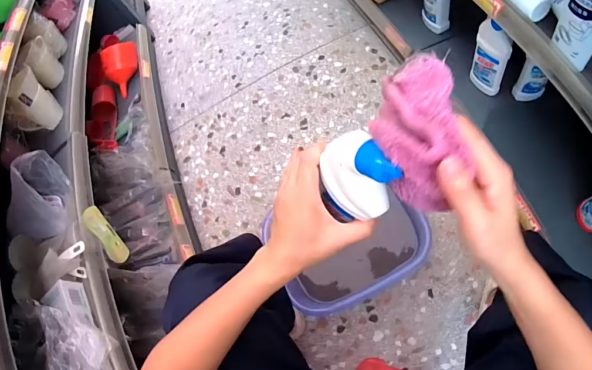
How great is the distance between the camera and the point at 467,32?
818 mm

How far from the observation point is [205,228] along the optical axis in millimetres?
1020

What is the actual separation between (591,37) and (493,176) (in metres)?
0.34

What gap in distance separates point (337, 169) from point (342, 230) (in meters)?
0.06

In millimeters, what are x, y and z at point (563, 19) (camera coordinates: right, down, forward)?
(363, -245, 365)

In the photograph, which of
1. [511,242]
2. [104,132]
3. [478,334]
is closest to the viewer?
[511,242]

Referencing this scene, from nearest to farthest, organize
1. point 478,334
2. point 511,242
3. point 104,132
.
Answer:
point 511,242 → point 478,334 → point 104,132

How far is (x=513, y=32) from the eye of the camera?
46.8 cm

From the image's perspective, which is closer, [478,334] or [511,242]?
[511,242]

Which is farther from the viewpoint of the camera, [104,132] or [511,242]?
[104,132]

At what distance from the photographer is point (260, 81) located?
113.4cm

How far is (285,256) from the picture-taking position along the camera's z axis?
358 mm

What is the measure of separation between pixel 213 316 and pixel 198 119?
2.997 ft

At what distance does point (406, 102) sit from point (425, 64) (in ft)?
0.10

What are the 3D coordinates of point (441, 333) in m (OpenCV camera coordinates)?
(0.335, 0.355, 0.754)

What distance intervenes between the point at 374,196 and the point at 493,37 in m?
0.52

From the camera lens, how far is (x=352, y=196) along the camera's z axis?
337 mm

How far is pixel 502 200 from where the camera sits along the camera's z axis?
0.22 metres

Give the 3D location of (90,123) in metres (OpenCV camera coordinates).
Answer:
(-0.743, -0.219, 1.127)

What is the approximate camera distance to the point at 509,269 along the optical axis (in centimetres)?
23.6

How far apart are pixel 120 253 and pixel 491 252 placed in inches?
25.63

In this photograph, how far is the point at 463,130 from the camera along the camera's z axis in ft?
0.73
